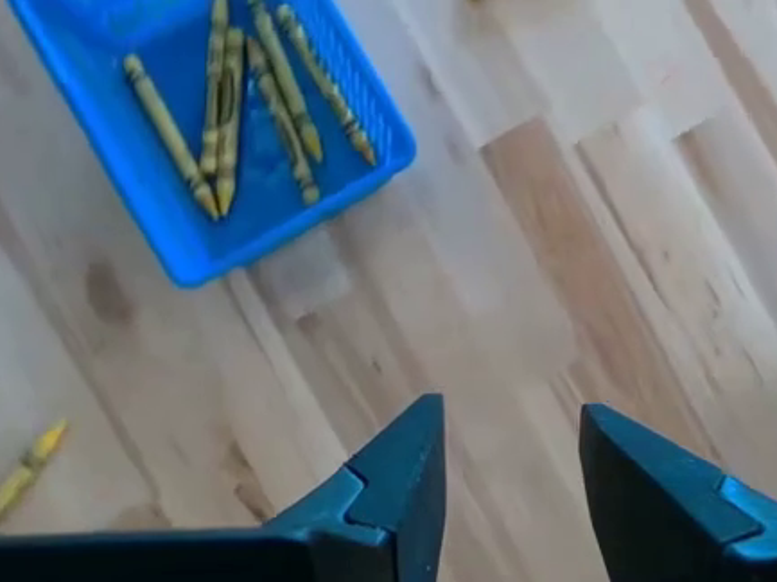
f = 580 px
In the picture, is moving to the blue basket at pixel (87, 33) from the centre a move away from or towards the left edge?
Answer: Towards
To set a cup down right next to the yellow crayon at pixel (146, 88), which side of the image should it go on, left or right?
Answer: Left
